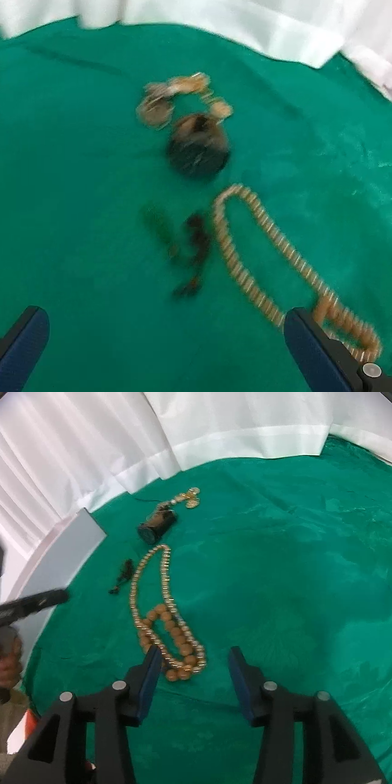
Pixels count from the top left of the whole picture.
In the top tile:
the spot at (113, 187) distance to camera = 0.210m
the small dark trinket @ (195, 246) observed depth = 0.199m
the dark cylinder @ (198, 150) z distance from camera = 0.224m
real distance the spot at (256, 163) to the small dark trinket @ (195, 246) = 0.116m
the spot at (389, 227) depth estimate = 0.289m
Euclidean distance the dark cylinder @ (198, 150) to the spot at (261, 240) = 0.086m
